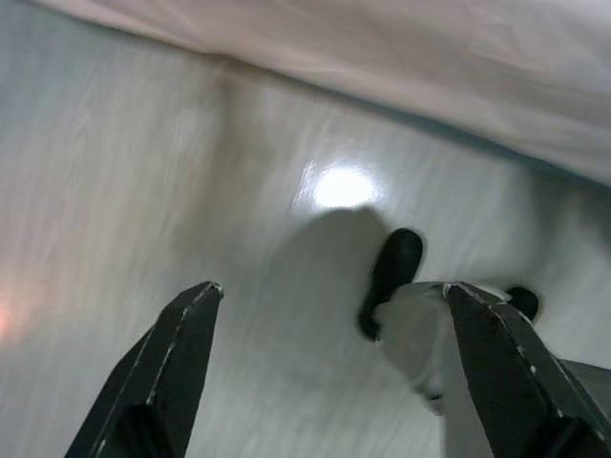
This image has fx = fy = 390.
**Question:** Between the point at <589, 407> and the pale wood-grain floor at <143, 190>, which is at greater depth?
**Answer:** pale wood-grain floor at <143, 190>

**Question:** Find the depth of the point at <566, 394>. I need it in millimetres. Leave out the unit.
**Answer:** 69

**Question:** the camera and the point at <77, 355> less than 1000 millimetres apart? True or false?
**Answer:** true

